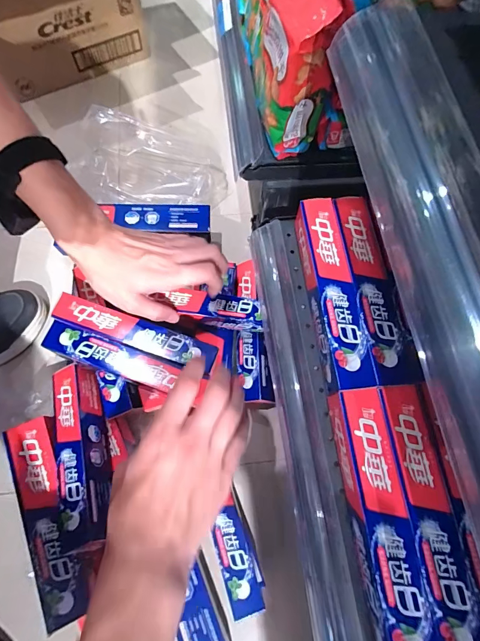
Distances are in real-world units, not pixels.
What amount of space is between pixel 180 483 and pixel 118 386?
0.22 metres

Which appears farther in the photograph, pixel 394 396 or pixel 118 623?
pixel 394 396

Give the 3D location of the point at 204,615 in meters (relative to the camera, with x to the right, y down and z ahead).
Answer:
(-0.041, 0.347, 0.406)

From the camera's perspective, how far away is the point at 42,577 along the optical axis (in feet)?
1.16

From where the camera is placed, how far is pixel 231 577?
1.225 ft

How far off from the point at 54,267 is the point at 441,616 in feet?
2.18

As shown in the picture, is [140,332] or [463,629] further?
[140,332]

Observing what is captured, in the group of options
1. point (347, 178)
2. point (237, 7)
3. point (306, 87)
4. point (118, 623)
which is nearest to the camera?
point (118, 623)

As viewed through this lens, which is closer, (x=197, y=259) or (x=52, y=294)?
(x=197, y=259)

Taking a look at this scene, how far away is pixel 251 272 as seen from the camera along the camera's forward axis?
0.55 meters

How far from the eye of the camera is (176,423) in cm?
28.8

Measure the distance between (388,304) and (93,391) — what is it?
14.98 inches

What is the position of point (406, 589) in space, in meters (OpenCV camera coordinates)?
(0.134, 0.216, 0.277)

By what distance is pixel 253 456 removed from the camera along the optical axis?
0.51 meters

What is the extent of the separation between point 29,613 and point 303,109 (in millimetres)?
692

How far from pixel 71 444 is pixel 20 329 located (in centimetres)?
22.9

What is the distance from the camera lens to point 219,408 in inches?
11.99

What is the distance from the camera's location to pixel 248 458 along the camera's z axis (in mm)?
508

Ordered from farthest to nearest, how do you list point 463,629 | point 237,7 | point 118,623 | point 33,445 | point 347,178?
point 237,7, point 347,178, point 33,445, point 463,629, point 118,623

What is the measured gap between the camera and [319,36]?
1.003 feet

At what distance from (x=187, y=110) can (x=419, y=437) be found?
0.75 metres

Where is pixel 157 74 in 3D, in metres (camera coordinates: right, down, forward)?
(-0.192, -0.568, 0.796)

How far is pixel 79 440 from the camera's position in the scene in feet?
1.31
